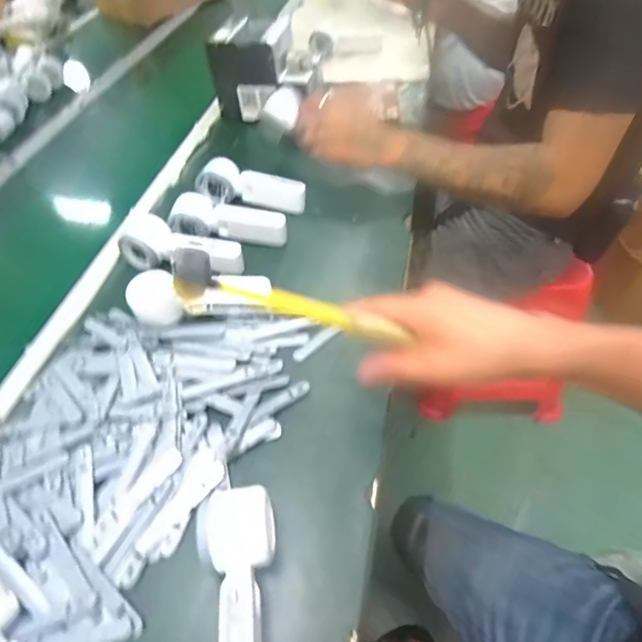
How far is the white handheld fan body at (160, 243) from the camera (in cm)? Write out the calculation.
Opposite edges: (118, 241), (241, 247)
Physical size ≈ 16.7 cm
Apparent size = sqrt((241 - 118)^2 + (247 - 241)^2) = 123 px
Focal length ≈ 450 px
Distance from the camera = focal length * physical size / apparent size = 450 * 16.7 / 123 = 61.1 cm
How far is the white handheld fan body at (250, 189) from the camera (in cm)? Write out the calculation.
Opposite edges: (199, 173), (305, 206)
Physical size ≈ 16.7 cm
Apparent size = sqrt((305 - 199)^2 + (206 - 173)^2) = 111 px
Distance from the camera = focal length * physical size / apparent size = 450 * 16.7 / 111 = 67.7 cm
